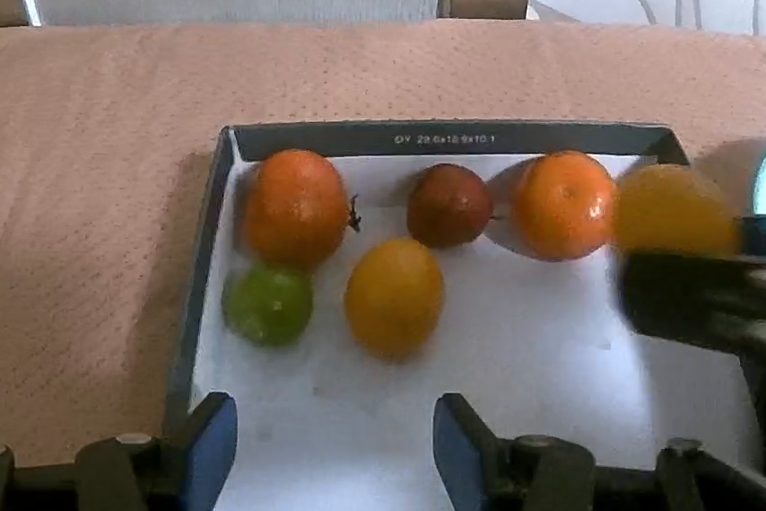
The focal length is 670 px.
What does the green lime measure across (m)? 0.029 m
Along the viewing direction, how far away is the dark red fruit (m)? 0.235 m
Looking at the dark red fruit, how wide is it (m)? 0.032 m
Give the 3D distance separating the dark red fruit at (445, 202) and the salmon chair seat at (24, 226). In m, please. 0.178 m
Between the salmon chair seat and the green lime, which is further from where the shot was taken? the salmon chair seat
